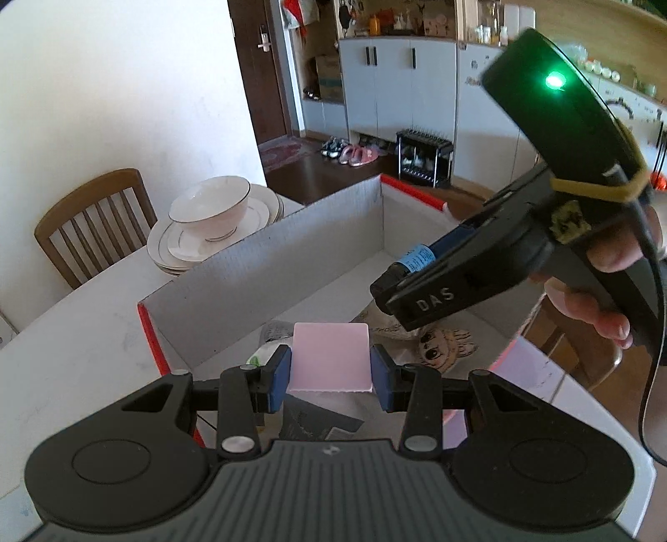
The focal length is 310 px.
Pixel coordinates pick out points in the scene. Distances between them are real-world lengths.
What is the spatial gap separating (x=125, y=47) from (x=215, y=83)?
1.263 feet

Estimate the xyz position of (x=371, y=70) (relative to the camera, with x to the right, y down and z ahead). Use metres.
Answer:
(0.292, -1.479, 1.863)

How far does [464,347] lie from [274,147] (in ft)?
9.55

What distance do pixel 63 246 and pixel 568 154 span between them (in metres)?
1.25

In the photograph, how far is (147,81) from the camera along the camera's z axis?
76.2cm

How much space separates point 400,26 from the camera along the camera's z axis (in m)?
1.67

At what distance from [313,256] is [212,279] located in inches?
4.39

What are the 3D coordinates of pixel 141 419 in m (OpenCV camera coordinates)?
(-0.047, 0.035, 0.061)

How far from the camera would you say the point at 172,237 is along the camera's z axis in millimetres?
408

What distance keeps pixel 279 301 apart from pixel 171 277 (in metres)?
0.19

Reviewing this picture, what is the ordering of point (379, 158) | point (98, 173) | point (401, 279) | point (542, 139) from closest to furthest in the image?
point (542, 139) < point (401, 279) < point (98, 173) < point (379, 158)

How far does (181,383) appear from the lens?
0.275 feet

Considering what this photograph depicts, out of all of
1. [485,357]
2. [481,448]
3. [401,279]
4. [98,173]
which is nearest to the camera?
[481,448]

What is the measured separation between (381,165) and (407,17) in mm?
1213

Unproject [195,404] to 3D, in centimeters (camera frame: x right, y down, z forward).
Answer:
(-4.2, 4.0, 8.6)

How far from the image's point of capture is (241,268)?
0.913ft

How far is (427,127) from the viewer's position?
1828 millimetres

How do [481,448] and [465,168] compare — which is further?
[465,168]

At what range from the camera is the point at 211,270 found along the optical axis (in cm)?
25.9

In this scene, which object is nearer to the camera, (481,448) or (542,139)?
(481,448)

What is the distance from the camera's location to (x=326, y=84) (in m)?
2.29

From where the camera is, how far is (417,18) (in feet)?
5.06

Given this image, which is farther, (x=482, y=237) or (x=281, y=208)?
(x=281, y=208)
